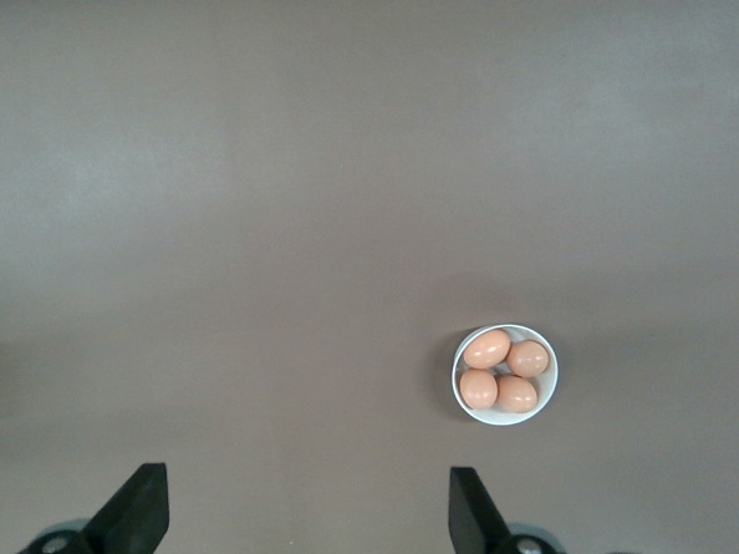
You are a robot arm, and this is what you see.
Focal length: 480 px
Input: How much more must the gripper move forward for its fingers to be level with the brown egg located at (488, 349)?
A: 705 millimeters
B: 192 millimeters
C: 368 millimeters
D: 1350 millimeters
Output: C
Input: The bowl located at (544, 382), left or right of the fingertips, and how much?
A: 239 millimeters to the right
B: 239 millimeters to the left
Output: A
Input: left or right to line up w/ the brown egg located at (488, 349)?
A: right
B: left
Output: A
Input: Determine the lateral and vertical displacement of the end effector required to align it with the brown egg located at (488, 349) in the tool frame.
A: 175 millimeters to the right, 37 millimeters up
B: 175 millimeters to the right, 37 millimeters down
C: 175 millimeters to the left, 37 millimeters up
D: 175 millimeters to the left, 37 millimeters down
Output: B
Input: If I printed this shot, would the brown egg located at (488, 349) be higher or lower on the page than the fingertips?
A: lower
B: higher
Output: B
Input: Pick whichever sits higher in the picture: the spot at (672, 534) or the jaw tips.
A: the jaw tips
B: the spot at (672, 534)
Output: A
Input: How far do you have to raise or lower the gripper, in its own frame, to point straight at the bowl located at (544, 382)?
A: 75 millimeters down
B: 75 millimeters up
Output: A
